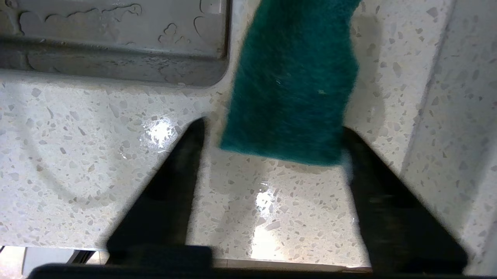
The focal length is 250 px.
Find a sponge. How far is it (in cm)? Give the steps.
Pixel: (289, 81)
Edge pixels: (238, 65), (353, 85)
Size in the image = sqrt((353 - 238)^2 + (85 - 65)^2) = 117 px
Physical size: about 5.0 cm
Distance from the camera = focal length * physical size / size in the image = 250 * 5.0 / 117 = 10.7 cm
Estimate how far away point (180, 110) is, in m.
0.128
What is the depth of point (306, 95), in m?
0.106
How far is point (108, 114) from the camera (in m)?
0.128
